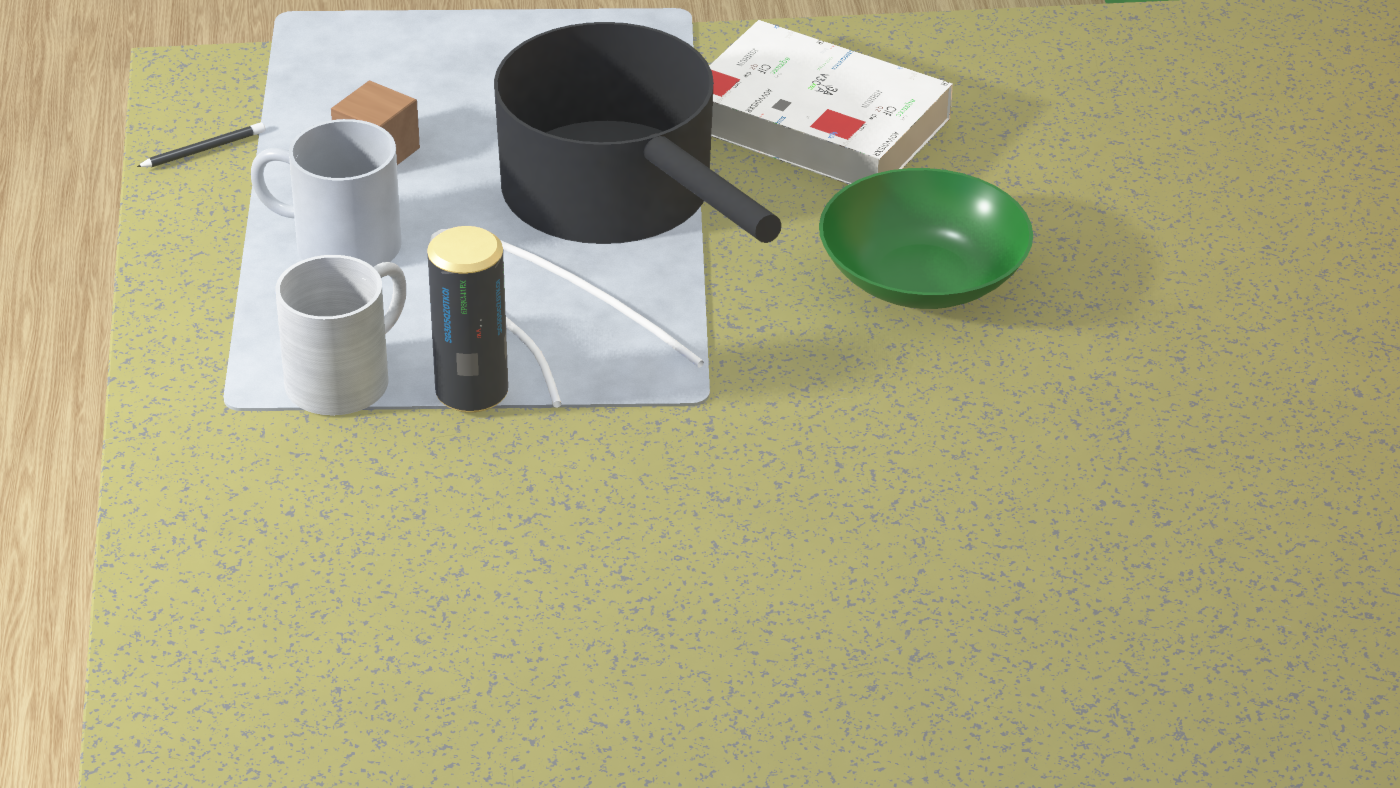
**Kindly provide the distance between the point at (57, 566) and the mug @ (339, 190). I need it in metres. A rough figure will do. Just the number.**
1.0

**how far away is the point at (662, 52) from the camera in this shot
I need it in metres. A rough figure will do. Just the number.**
2.6

**The point at (868, 445) and the pen @ (203, 145): distance? I need it in metres. A rough figure will do. Just the number.**
0.6

**is the point at (912, 663) nearer to camera compared to the pen @ (203, 145)**
Yes.

**depth check: the point at (619, 203) vs the point at (57, 566), which is farther**
point at (57, 566)

**At what distance from the camera does the mug @ (339, 190) appear? I need it in metres. A rough figure will do. Just the number.**
2.4

**Give me the direct distance from the point at (912, 663) to the point at (430, 239). I need it in metres. A rough figure will do. Just the number.**
0.6

